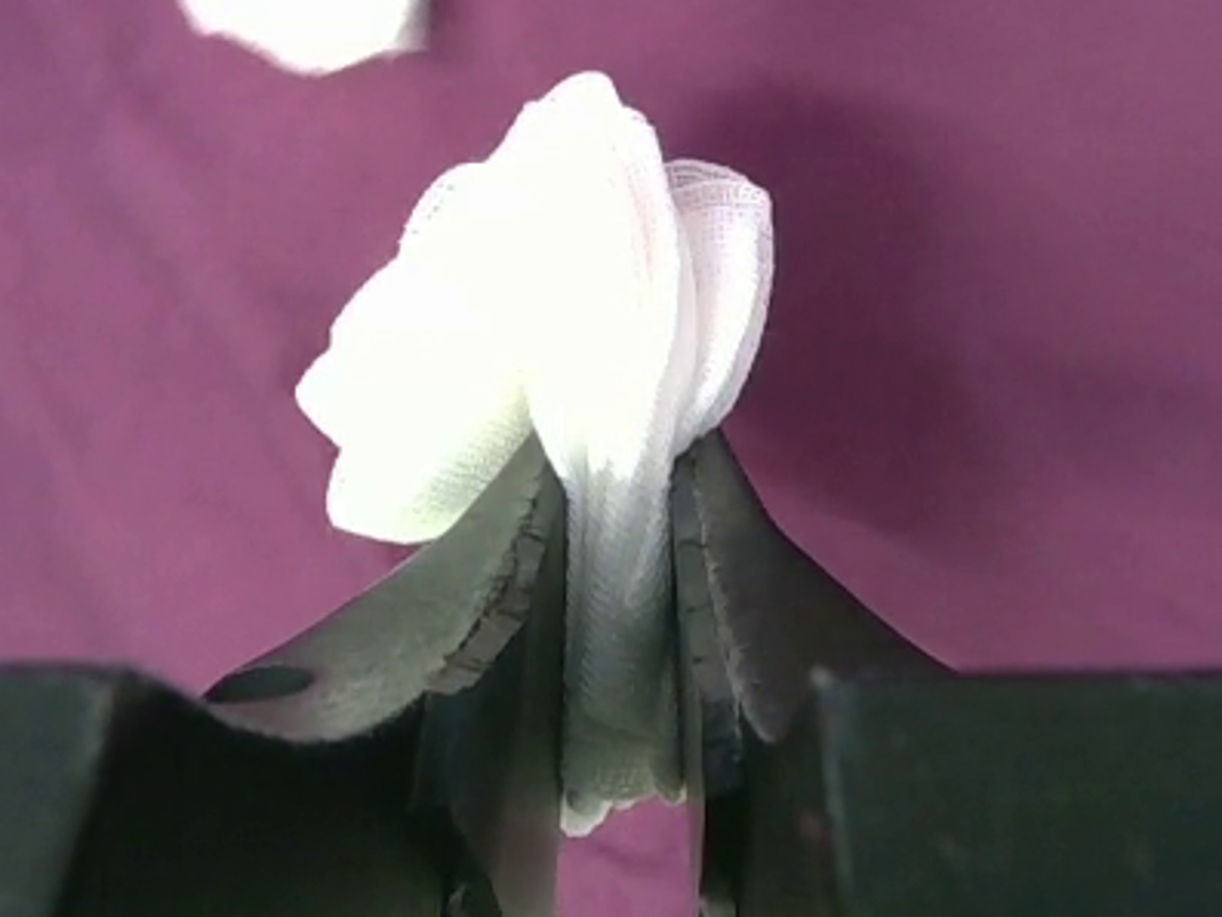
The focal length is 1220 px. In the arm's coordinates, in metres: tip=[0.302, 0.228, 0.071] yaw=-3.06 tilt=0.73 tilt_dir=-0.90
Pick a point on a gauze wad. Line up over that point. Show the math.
Gauze wad: pixel (558, 318)
Going straight down, the gripper lands at: (761, 350)
Error right in the picture ≈ 0.000 m
Error up in the picture ≈ 0.021 m
Picture right, in the arm's axes = (cos(yaw), sin(yaw)) = (cos(-3.06), sin(-3.06)) = (-0.997, -0.082)
Picture up, in the arm's axes = (-sin(yaw), cos(yaw)) = (0.082, -0.997)
Move = error right × picture right + error up × picture up = 0.000 × (-0.997, -0.082) + 0.021 × (0.082, -0.997) = (0.002, -0.021) m
Target = tip + move = (0.302, 0.228) + (0.002, -0.021) = (0.304, 0.207) m
Length of the move = √(0.002² + (-0.021)²) = 0.021 m
Lined up before the move (within 0.02 m)? 0.021 ≥ 0.02, so no
